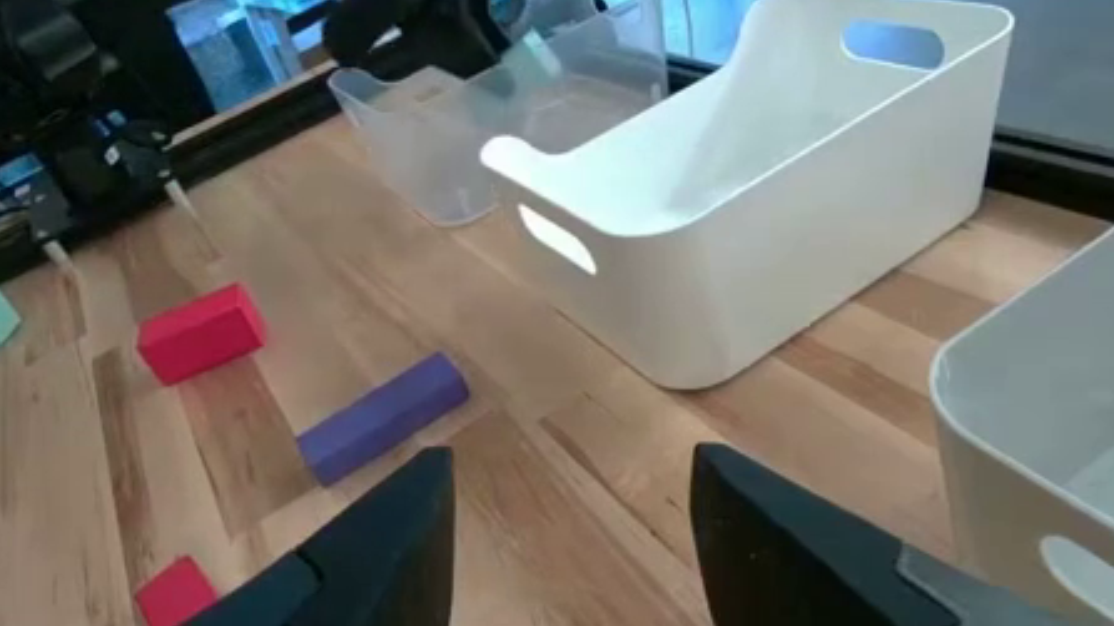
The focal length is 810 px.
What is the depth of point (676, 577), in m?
0.26
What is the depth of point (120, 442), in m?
0.42
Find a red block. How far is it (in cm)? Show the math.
Pixel: (205, 332)
Endpoints: (145, 358), (255, 312)
Apparent size = √((255 − 145)² + (358 − 312)²) = 119 px
Actual size ≈ 6.5 cm
Distance = focal length × actual size ÷ apparent size = 810 × 6.5 ÷ 119 = 44.2 cm
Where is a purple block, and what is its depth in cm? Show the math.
Pixel: (422, 395)
Endpoints: (310, 463), (459, 372)
Apparent size = √((459 − 310)² + (463 − 372)²) = 175 px
Actual size ≈ 7.5 cm
Distance = focal length × actual size ÷ apparent size = 810 × 7.5 ÷ 175 = 34.7 cm
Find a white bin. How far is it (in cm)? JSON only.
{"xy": [716, 223], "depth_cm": 27.1}
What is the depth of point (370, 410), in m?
0.36
